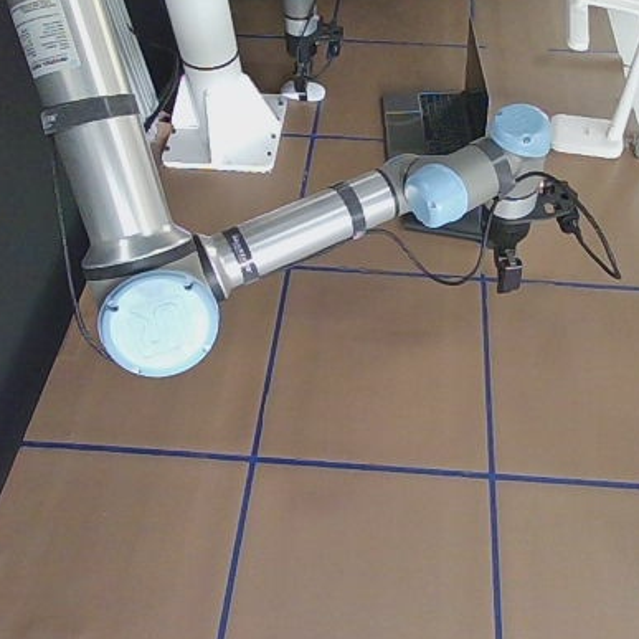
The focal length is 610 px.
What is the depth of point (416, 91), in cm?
157.6
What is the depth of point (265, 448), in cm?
103.2
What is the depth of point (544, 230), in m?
1.314
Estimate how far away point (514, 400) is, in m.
1.086
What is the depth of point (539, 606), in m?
0.896
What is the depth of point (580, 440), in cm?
104.4
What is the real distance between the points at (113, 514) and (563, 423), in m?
0.761
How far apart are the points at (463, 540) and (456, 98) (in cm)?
107.8
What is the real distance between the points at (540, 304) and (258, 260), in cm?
63.3
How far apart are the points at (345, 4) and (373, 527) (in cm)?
149.5
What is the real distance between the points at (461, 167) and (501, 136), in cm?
6.5
